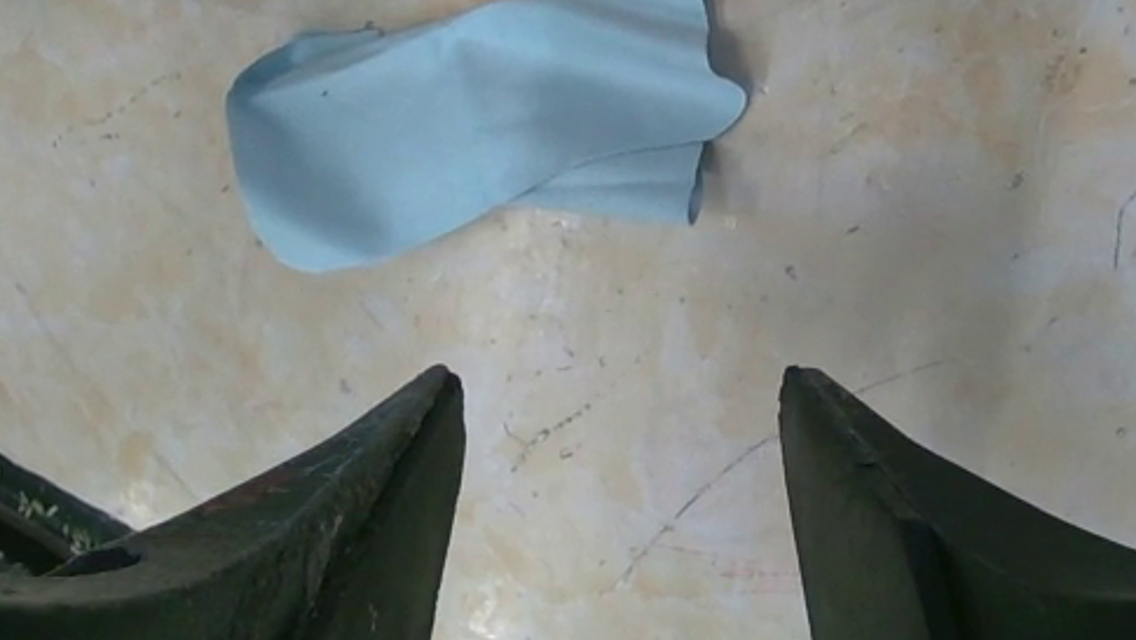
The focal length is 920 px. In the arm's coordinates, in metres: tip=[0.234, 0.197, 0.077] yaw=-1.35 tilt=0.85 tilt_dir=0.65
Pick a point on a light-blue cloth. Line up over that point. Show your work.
Light-blue cloth: pixel (579, 99)
Spot straight below the gripper: (755, 317)
Offset right in the picture: about -0.040 m
Offset up in the picture: about 0.049 m
Picture right, in the arm's axes = (cos(yaw), sin(yaw)) = (cos(-1.35), sin(-1.35)) = (0.219, -0.976)
Picture up, in the arm's axes = (-sin(yaw), cos(yaw)) = (0.976, 0.219)
Move = offset right * picture right + offset up * picture up = -0.040 * (0.219, -0.976) + 0.049 * (0.976, 0.219) = (0.039, 0.050) m
Goal = tip + move = (0.234, 0.197) + (0.039, 0.050) = (0.273, 0.247) m
Length of the move = sqrt(0.039^2 + 0.050^2) = 0.063 m
Lined up to begin with (within 0.02 m)? 0.063 >= 0.02, so no
